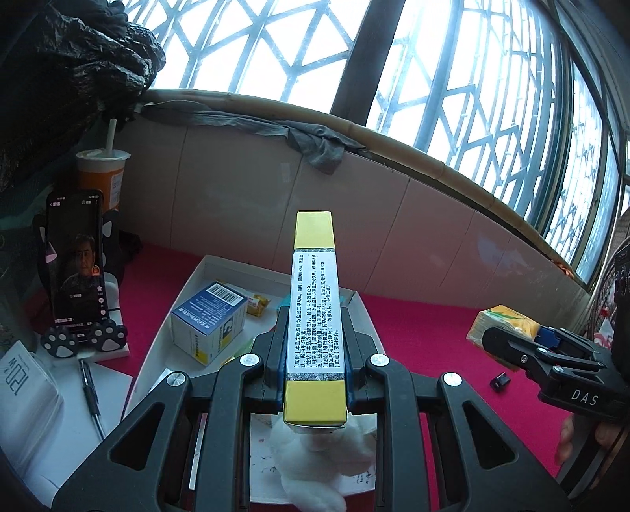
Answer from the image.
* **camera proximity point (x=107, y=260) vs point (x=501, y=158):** point (x=107, y=260)
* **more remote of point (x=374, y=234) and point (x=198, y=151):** point (x=374, y=234)
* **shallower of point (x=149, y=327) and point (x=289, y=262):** point (x=149, y=327)
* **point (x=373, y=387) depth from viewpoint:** 71 millimeters
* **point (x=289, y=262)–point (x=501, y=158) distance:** 862 millimeters
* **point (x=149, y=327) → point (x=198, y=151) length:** 273 millimeters
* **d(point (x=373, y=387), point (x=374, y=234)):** 393 millimeters
